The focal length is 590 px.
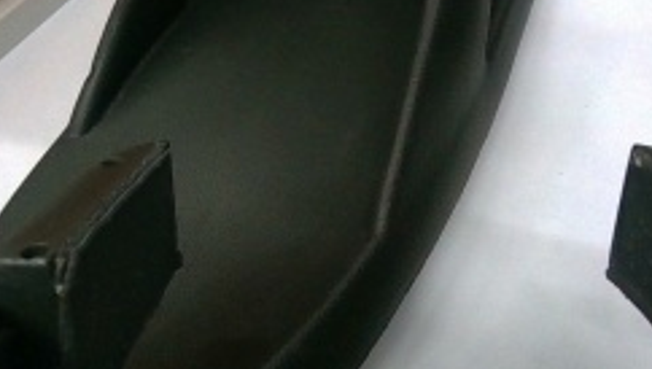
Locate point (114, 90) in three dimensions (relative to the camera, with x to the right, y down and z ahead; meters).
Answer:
(-0.058, -0.026, 0.161)

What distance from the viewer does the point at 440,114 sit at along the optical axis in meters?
0.138

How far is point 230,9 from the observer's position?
0.618 feet

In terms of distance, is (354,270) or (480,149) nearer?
(354,270)

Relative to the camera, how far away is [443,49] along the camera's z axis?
0.456 feet

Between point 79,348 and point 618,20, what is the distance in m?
0.216

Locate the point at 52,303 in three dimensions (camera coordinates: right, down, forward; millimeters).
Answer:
(-30, 13, 67)

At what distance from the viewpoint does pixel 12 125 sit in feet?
0.611

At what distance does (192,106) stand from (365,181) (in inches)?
2.13

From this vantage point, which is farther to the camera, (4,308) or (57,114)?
(57,114)

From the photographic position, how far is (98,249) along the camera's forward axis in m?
0.072

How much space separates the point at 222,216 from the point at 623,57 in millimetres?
151

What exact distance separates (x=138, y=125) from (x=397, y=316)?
83 millimetres

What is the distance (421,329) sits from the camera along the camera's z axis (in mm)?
136

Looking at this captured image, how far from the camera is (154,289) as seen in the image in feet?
0.294

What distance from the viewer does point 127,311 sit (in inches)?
3.21

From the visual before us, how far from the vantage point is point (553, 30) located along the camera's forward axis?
211 mm

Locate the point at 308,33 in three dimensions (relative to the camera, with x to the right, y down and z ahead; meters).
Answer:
(-0.005, -0.047, 0.180)

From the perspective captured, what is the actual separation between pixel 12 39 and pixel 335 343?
173mm

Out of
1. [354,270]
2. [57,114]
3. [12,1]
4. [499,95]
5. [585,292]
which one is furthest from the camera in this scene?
[12,1]

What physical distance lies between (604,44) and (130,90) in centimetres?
16.1

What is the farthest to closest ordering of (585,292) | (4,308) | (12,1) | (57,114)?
(12,1) → (57,114) → (585,292) → (4,308)

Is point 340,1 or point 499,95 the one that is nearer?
point 499,95
